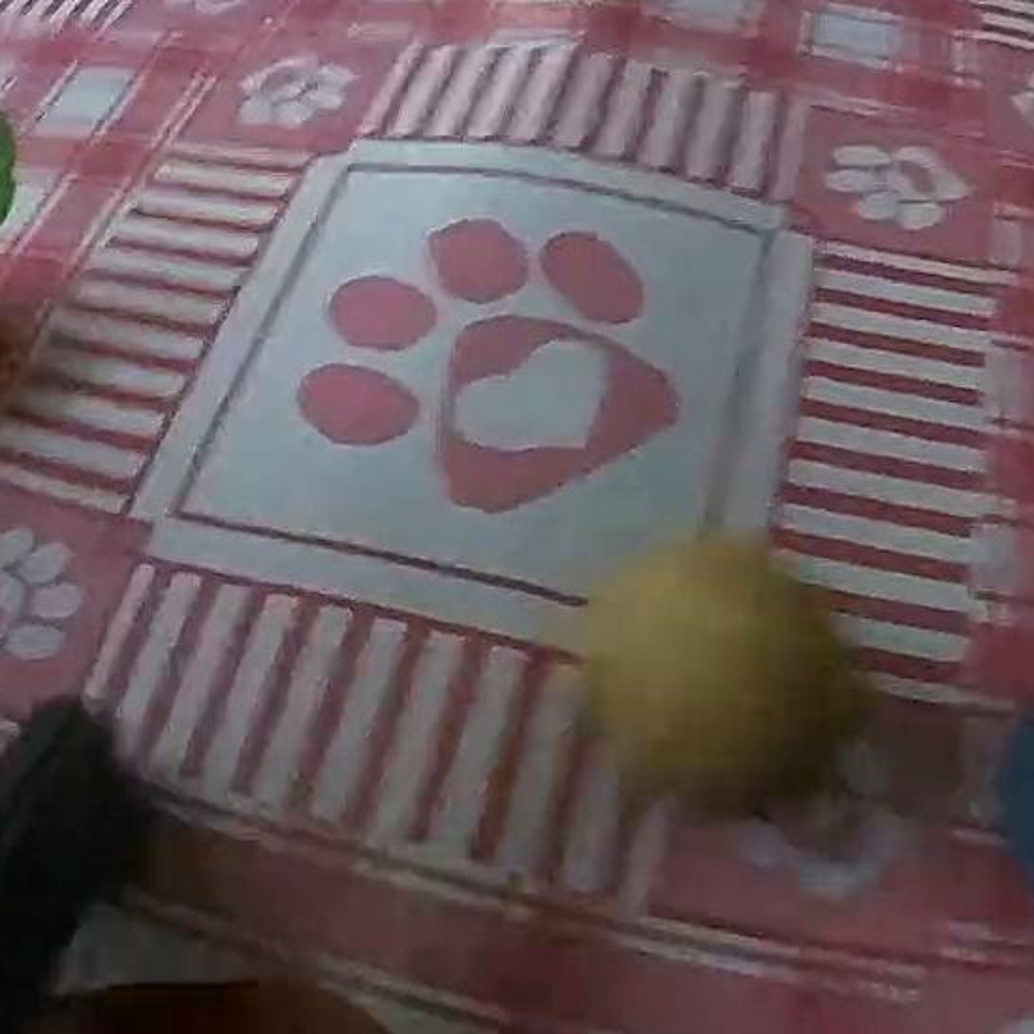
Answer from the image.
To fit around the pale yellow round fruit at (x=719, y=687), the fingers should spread 2.6 cm.
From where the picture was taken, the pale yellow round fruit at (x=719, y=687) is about 10.6 cm away.
